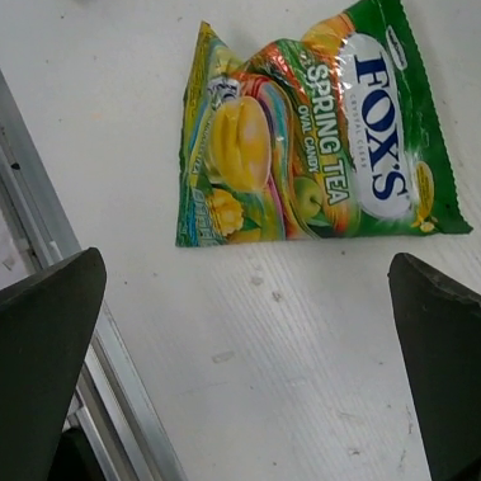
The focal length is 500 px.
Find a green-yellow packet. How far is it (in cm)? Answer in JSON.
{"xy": [312, 141], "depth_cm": 25.7}
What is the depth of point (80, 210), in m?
0.338
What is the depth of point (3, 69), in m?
0.359
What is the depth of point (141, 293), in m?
0.325
